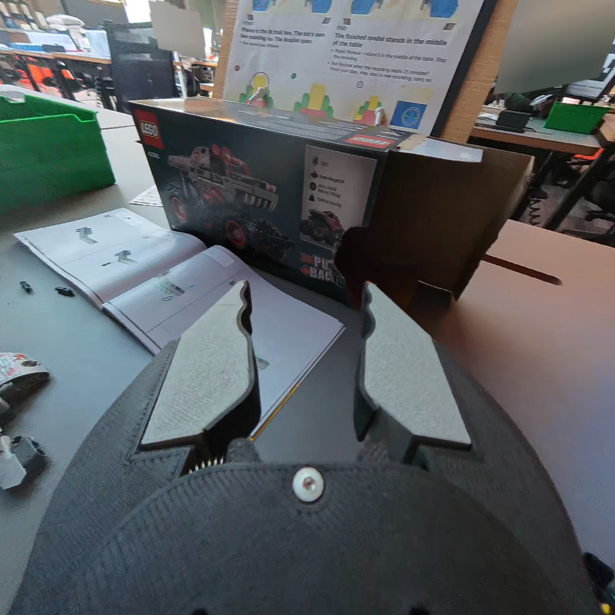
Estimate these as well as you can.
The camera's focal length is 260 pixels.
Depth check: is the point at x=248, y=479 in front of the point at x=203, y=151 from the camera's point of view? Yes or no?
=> yes
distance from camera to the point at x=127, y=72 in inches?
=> 51.9 inches
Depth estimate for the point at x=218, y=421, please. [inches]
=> 2.6 inches
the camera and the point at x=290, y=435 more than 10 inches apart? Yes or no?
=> no
